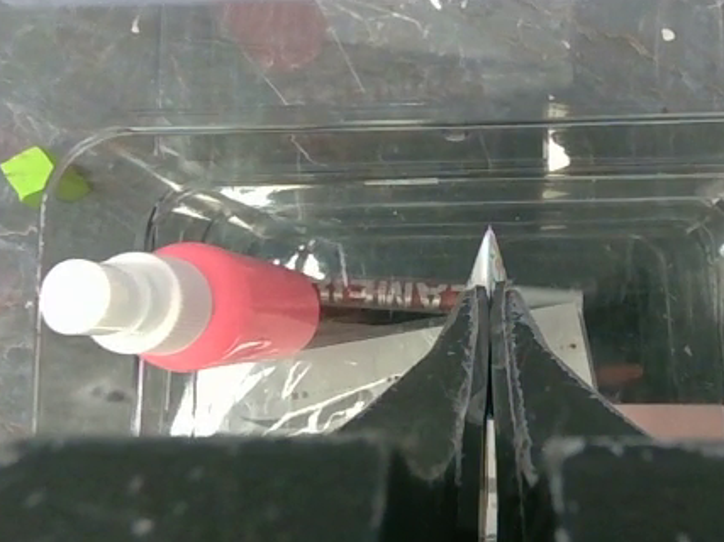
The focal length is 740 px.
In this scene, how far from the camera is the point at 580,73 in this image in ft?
1.22

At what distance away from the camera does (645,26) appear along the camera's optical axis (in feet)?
1.20

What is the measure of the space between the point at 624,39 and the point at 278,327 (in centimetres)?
25.8

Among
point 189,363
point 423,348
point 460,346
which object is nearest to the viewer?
point 460,346

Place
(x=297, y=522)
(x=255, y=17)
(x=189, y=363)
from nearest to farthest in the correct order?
(x=297, y=522)
(x=189, y=363)
(x=255, y=17)

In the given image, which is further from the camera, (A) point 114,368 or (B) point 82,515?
(A) point 114,368

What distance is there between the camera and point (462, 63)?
38.3 centimetres

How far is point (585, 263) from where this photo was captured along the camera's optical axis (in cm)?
35.8

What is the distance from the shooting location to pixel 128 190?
40.9 cm

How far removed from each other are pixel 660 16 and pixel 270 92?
214 millimetres

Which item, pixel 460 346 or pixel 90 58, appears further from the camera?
pixel 90 58

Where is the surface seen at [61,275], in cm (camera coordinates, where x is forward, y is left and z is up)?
(15.0, 5.5, 0.0)

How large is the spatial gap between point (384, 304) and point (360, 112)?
5.11 inches

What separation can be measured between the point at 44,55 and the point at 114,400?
0.19 m

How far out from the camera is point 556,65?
37.3 centimetres

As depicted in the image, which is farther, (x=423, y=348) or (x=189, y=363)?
(x=423, y=348)

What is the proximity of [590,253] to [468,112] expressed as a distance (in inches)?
3.85

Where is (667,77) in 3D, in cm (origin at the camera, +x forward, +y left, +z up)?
(36.1, -16.1, 10.3)

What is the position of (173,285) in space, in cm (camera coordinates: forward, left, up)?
(17.0, 4.0, -0.3)

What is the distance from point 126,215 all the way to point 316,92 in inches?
4.62

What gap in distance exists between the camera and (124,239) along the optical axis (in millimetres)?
407

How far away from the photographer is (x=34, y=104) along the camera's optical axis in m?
0.42

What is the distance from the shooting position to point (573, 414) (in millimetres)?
83
